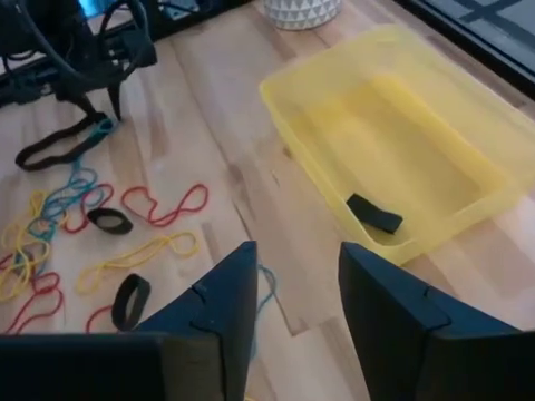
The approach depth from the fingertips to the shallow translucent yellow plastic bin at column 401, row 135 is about 0.325 m.
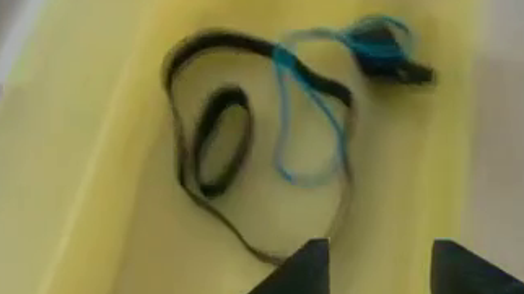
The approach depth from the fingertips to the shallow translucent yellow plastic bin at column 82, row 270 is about 0.119 m.
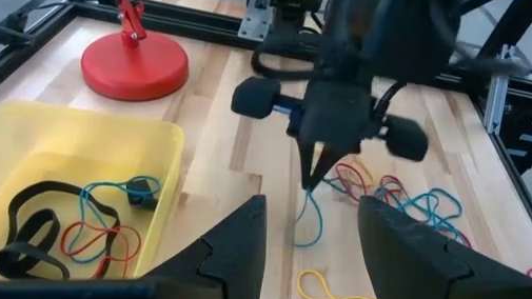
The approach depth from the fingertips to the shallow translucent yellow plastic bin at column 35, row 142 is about 0.261 m.
